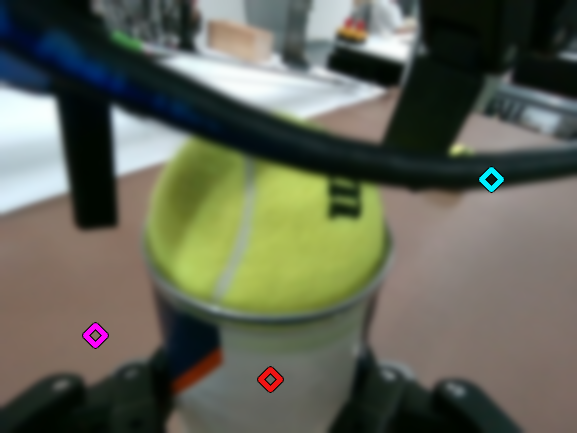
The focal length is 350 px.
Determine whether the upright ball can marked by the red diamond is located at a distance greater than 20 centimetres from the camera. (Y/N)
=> N
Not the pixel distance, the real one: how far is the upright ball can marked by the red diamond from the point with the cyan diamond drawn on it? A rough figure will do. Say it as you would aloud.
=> seven centimetres
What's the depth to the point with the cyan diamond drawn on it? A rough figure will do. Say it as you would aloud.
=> seven centimetres
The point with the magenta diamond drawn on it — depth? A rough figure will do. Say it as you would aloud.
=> thirty centimetres
